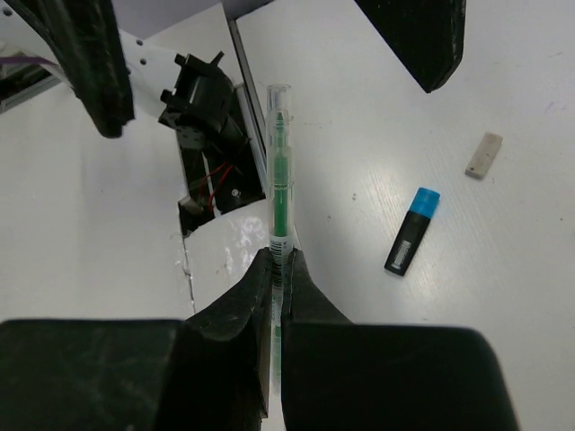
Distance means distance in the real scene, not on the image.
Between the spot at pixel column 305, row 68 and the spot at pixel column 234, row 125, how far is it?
15.1 centimeters
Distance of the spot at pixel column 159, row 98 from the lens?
37.6 centimeters
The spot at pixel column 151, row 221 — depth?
52.5 centimeters
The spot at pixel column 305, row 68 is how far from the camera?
53.1 centimeters
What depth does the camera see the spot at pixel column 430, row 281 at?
38.8 centimeters
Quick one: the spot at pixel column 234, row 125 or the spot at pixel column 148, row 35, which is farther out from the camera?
the spot at pixel column 148, row 35
